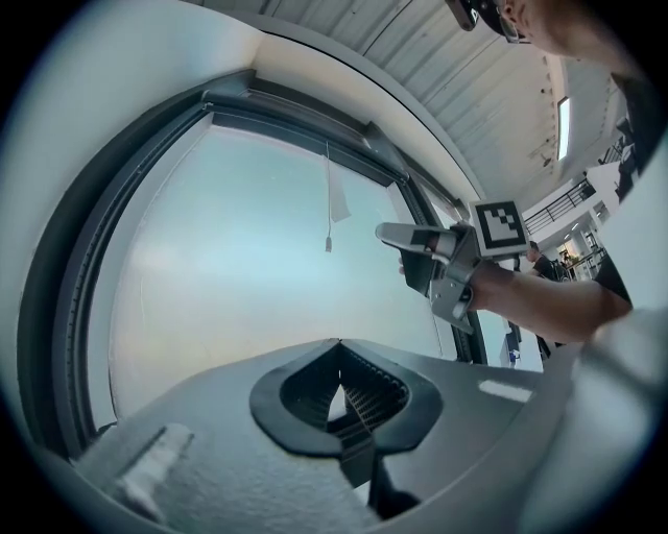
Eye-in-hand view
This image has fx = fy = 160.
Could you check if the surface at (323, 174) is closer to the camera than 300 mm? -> No
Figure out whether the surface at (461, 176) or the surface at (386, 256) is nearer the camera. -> The surface at (386, 256)
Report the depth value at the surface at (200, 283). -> 195 mm
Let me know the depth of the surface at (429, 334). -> 410 mm
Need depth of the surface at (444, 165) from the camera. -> 1292 mm
